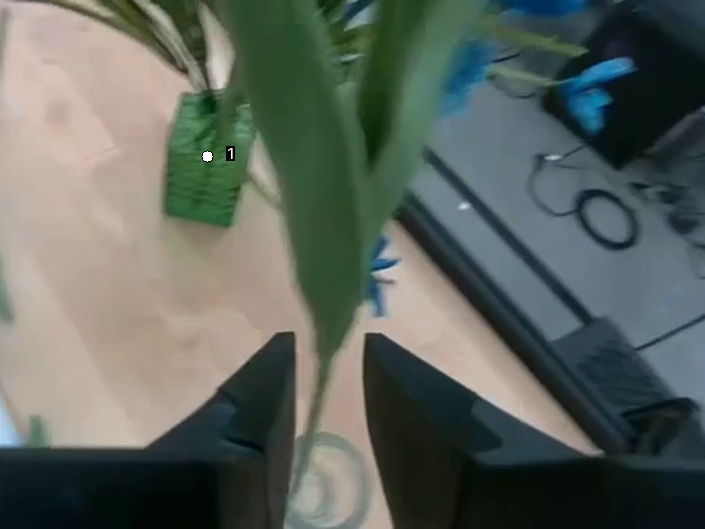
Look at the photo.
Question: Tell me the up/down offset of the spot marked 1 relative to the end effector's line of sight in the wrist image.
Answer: Up: 1.6 centimetres.

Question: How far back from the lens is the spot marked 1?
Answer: Roughly 29.2 centimetres.

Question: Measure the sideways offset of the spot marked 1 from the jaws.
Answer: Left: 6.0 centimetres.

